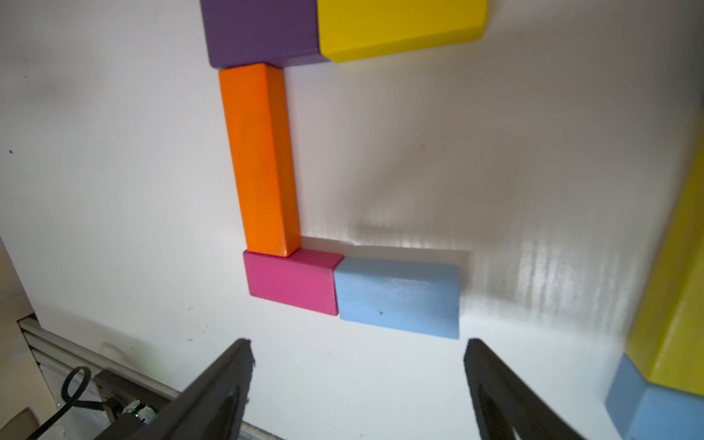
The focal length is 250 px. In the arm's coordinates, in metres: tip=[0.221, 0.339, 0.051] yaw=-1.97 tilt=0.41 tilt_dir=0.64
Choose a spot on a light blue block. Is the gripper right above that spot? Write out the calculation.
Light blue block: pixel (398, 297)
Spot straight below the gripper: (378, 309)
Gap right in the image ≈ 0.010 m
Gap up in the image ≈ 0.009 m
Image right, in the arm's axes = (cos(yaw), sin(yaw)) = (cos(-1.97), sin(-1.97)) = (-0.389, -0.921)
Image up, in the arm's axes = (-sin(yaw), cos(yaw)) = (0.921, -0.389)
Move = gap right · image right + gap up · image up = 0.010 · (-0.389, -0.921) + 0.009 · (0.921, -0.389) = (0.004, -0.013) m
Goal = tip + move = (0.221, 0.339) + (0.004, -0.013) = (0.225, 0.326) m
Distance to move = √(0.004² + (-0.013)²) = 0.014 m
Lined up (within 0.02 m)? 0.014 < 0.02, so yes
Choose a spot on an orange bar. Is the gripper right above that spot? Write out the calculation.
Orange bar: pixel (260, 160)
Spot straight below the gripper: (378, 309)
Gap right in the image ≈ -0.062 m
Gap up in the image ≈ 0.067 m
Image right, in the arm's axes = (cos(yaw), sin(yaw)) = (cos(-1.97), sin(-1.97)) = (-0.389, -0.921)
Image up, in the arm's axes = (-sin(yaw), cos(yaw)) = (0.921, -0.389)
Move = gap right · image right + gap up · image up = -0.062 · (-0.389, -0.921) + 0.067 · (0.921, -0.389) = (0.086, 0.031) m
Goal = tip + move = (0.221, 0.339) + (0.086, 0.031) = (0.307, 0.370) m
Distance to move = √(0.086² + 0.031²) = 0.091 m
Lined up (within 0.02 m)? 0.091 ≥ 0.02, so no
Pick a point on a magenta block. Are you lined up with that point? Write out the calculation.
Magenta block: pixel (292, 283)
Spot straight below the gripper: (378, 309)
Gap right in the image ≈ -0.049 m
Gap up in the image ≈ 0.004 m
Image right, in the arm's axes = (cos(yaw), sin(yaw)) = (cos(-1.97), sin(-1.97)) = (-0.389, -0.921)
Image up, in the arm's axes = (-sin(yaw), cos(yaw)) = (0.921, -0.389)
Move = gap right · image right + gap up · image up = -0.049 · (-0.389, -0.921) + 0.004 · (0.921, -0.389) = (0.023, 0.044) m
Goal = tip + move = (0.221, 0.339) + (0.023, 0.044) = (0.244, 0.383) m
Distance to move = √(0.023² + 0.044²) = 0.050 m
Lined up (within 0.02 m)? 0.050 ≥ 0.02, so no
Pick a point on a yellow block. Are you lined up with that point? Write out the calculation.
Yellow block: pixel (400, 26)
Spot straight below the gripper: (378, 309)
Gap right in the image ≈ 0.006 m
Gap up in the image ≈ 0.113 m
Image right, in the arm's axes = (cos(yaw), sin(yaw)) = (cos(-1.97), sin(-1.97)) = (-0.389, -0.921)
Image up, in the arm's axes = (-sin(yaw), cos(yaw)) = (0.921, -0.389)
Move = gap right · image right + gap up · image up = 0.006 · (-0.389, -0.921) + 0.113 · (0.921, -0.389) = (0.102, -0.049) m
Goal = tip + move = (0.221, 0.339) + (0.102, -0.049) = (0.323, 0.290) m
Distance to move = √(0.102² + (-0.049)²) = 0.113 m
Lined up (within 0.02 m)? 0.113 ≥ 0.02, so no
